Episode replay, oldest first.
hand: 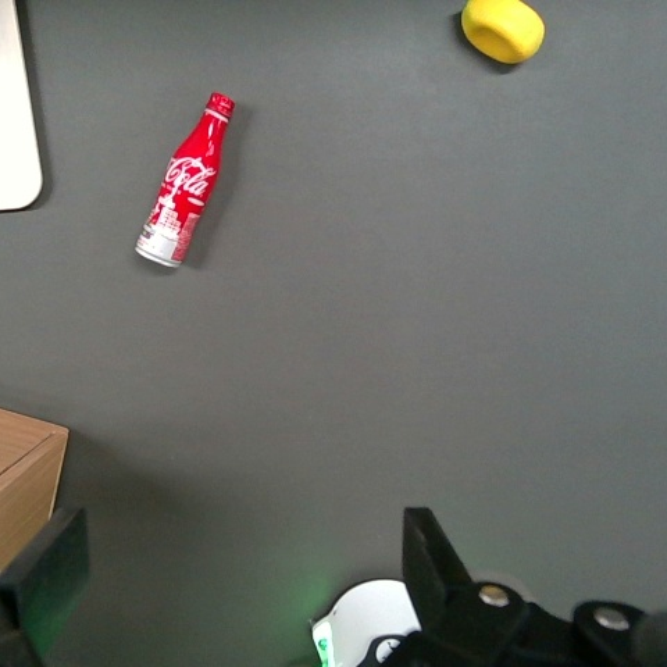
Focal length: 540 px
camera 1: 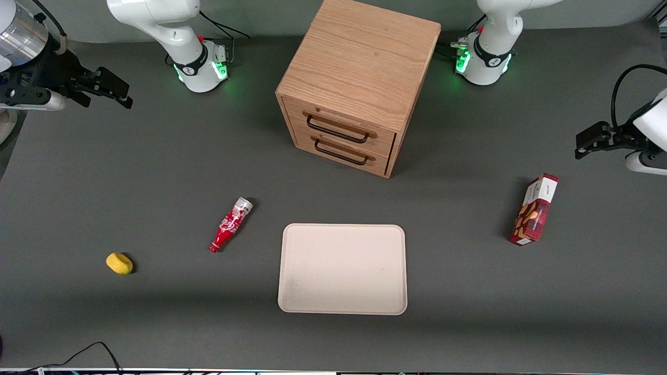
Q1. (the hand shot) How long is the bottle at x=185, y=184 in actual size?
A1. about 7.4 inches

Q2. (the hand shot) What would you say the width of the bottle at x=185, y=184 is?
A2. about 2.0 inches

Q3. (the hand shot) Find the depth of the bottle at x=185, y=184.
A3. about 21.9 inches

